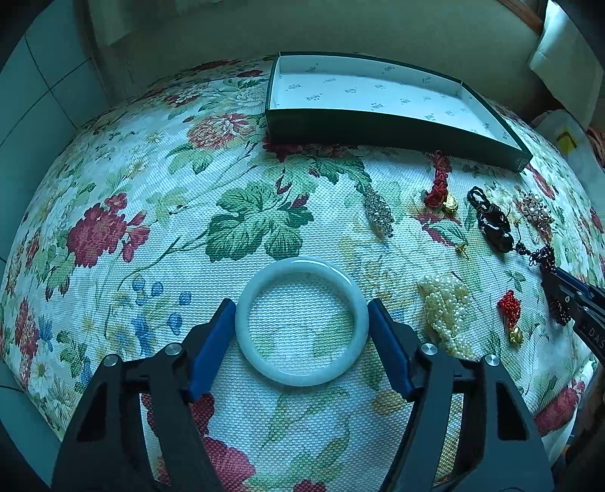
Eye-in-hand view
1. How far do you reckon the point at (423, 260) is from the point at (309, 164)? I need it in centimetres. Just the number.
11.2
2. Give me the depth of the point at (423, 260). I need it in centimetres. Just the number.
13.9
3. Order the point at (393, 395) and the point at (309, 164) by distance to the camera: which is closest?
point at (393, 395)
